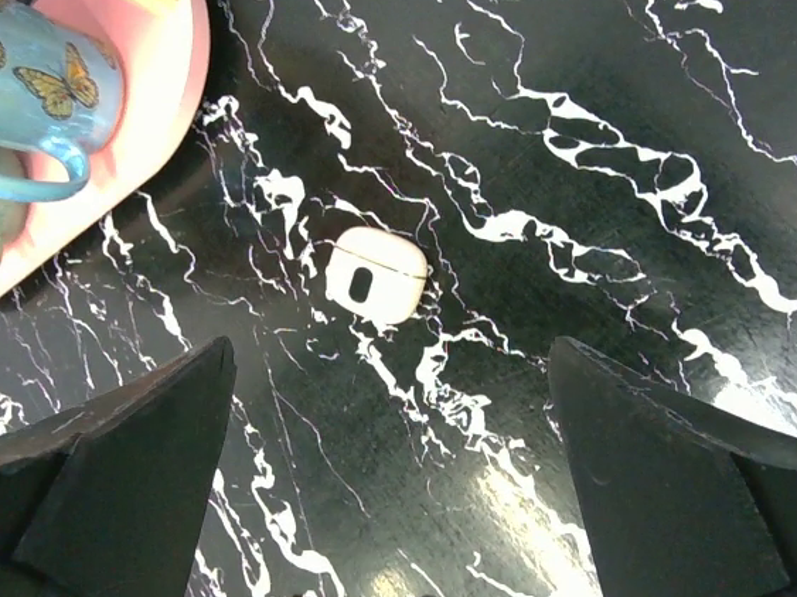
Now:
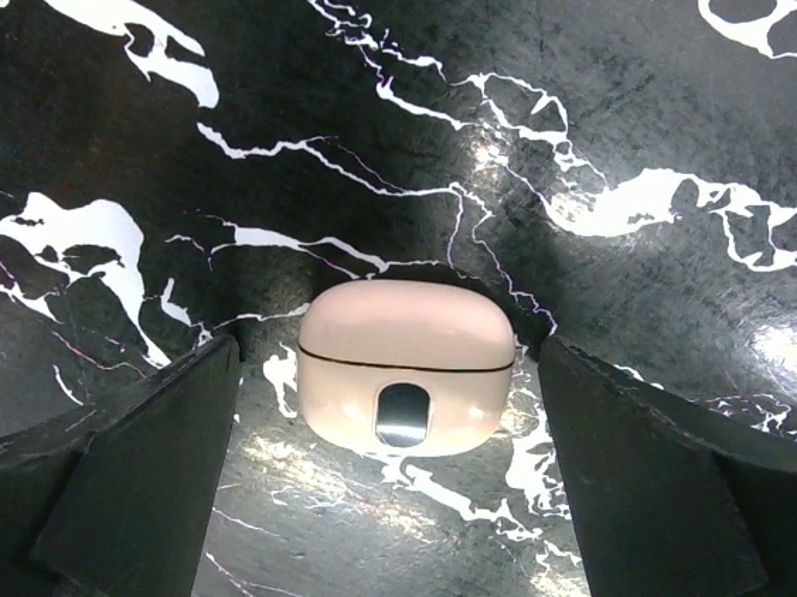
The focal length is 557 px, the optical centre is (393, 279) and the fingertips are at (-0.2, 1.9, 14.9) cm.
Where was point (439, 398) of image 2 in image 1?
[377, 278]
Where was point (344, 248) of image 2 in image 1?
[375, 218]
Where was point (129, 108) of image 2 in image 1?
[319, 144]
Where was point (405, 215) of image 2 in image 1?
[403, 209]
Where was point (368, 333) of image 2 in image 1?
[361, 242]
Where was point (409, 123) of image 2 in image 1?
[415, 169]
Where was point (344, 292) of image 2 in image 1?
[362, 229]
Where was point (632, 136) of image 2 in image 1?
[507, 192]
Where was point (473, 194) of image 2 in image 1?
[433, 206]
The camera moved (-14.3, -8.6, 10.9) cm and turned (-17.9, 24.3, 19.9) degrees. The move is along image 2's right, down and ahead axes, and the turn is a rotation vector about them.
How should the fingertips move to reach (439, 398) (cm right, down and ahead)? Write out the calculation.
Same point in image 1: (377, 278)
Lens distortion: small
With the camera's turn undone = (377, 278) rotated by (17.9, -24.3, -19.9) degrees = (84, 141)
Disparity in x = 84 - 439 = -355 px
Pixels from centre = 84 - 393 = -309 px
Depth = (focal length * move right - pixels from centre * move ahead) / disparity = (557 * (-14.3) - (-309) * 10.9) / (-355) = (-7965.1 - (-3368.1)) / (-355) = -4597 / (-355) = 12.9 cm
Right of the camera = (x - centre x) * depth / focal length = (439 - 393) * 12.9 / 557 = 1.1 cm
Down from the camera = (y - centre y) * depth / focal length = (398 - 279) * 12.9 / 557 = 2.8 cm
From the fingertips = (right, down, depth) - fingertips = (1.1, 2.8, 12.9) - (-0.2, 1.9, 14.9) = (1.3, 0.9, -2.0) cm
Between the fingers? yes
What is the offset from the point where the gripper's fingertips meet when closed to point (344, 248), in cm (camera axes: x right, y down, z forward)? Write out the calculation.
Same point in image 1: (375, 218)
Lens distortion: small
With the camera's turn undone = (375, 218) rotated by (17.9, -24.3, -19.9) degrees = (48, 70)
Disparity in x = 48 - 344 = -296 px
Pixels from centre = 48 - 393 = -345 px
Depth = (focal length * move right - pixels from centre * move ahead) / disparity = (557 * (-14.3) - (-345) * 10.9) / (-296) = (-7965.1 - (-3760.5)) / (-296) = -4204.6 / (-296) = 14.2 cm
Right of the camera = (x - centre x) * depth / focal length = (344 - 393) * 14.2 / 557 = -1.2 cm
Down from the camera = (y - centre y) * depth / focal length = (248 - 279) * 14.2 / 557 = -0.8 cm
From the fingertips = (right, down, depth) - fingertips = (-1.2, -0.8, 14.2) - (-0.2, 1.9, 14.9) = (-1.0, -2.7, -0.7) cm
Between the fingers? no
